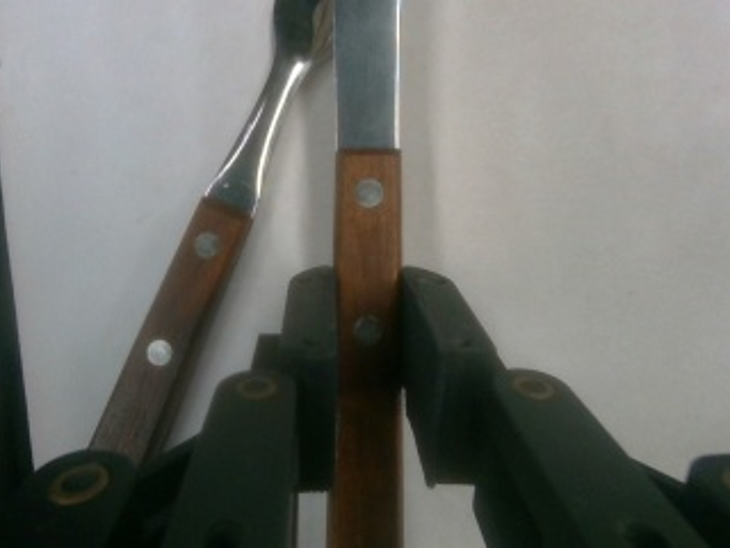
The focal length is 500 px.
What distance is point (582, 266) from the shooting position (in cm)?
13.1

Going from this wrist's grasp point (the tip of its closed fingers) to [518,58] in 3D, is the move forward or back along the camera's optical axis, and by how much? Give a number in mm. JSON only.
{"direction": "forward", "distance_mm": 20}

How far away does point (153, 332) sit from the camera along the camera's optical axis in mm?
113

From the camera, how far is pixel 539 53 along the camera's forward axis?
0.438 ft

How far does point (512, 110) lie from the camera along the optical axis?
0.432 ft

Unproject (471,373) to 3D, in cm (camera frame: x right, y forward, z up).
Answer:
(1.5, 7.1, -1.4)

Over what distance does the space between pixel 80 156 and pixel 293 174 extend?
0.05 m

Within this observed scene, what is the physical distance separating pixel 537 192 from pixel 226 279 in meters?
0.08

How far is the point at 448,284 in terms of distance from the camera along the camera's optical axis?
9.2cm

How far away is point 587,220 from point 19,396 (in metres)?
0.15

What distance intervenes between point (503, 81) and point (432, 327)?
8.4 centimetres

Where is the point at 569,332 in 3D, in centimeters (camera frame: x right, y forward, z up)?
(5.1, 13.0, -1.5)

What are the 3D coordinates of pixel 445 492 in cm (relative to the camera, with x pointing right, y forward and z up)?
(1.9, 11.9, -5.1)

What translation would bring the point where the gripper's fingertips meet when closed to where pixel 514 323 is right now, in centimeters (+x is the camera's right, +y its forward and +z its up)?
(3.8, 1.5, -0.6)

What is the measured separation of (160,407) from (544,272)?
9.8cm

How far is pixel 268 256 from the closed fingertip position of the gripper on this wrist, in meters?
0.03

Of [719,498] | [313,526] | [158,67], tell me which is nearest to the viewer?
[719,498]

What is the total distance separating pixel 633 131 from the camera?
0.14 meters

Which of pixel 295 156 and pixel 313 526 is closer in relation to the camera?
pixel 313 526

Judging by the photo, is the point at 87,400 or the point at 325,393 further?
the point at 87,400

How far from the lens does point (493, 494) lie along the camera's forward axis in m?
0.07

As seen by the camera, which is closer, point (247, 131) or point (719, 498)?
point (719, 498)

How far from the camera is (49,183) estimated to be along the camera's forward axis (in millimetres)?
118

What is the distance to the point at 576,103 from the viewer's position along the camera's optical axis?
0.439ft

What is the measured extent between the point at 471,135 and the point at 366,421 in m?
0.08

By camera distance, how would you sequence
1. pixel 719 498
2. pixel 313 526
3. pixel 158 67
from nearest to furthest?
pixel 719 498 < pixel 313 526 < pixel 158 67

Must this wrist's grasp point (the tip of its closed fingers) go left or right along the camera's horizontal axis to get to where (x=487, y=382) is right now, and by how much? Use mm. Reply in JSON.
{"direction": "right", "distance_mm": 18}
